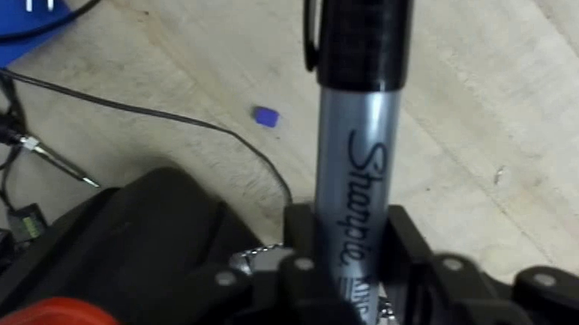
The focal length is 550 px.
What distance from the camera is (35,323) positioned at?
10.09 inches

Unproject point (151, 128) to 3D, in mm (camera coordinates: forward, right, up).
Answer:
(393, -101, 25)

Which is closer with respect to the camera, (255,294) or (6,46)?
(255,294)

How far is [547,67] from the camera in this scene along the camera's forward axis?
32.9 cm

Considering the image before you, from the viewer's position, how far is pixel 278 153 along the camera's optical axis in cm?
38.8

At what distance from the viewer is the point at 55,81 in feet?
1.263

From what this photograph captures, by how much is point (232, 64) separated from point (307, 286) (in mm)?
259

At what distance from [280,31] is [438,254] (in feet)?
0.763

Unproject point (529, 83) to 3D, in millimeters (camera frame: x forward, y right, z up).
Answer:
(335, 139, 46)

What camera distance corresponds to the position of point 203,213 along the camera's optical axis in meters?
0.370

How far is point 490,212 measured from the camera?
387 millimetres

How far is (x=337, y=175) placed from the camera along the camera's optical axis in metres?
0.151

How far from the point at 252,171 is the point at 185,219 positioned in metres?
0.071

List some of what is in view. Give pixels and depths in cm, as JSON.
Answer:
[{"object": "marker", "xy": [357, 162], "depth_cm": 14.8}]

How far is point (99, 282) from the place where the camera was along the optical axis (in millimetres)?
279

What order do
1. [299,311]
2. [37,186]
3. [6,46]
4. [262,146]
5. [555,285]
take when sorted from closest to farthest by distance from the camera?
[299,311] → [555,285] → [6,46] → [262,146] → [37,186]

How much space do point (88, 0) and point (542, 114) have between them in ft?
0.950

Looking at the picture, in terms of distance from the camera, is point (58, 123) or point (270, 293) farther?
point (58, 123)
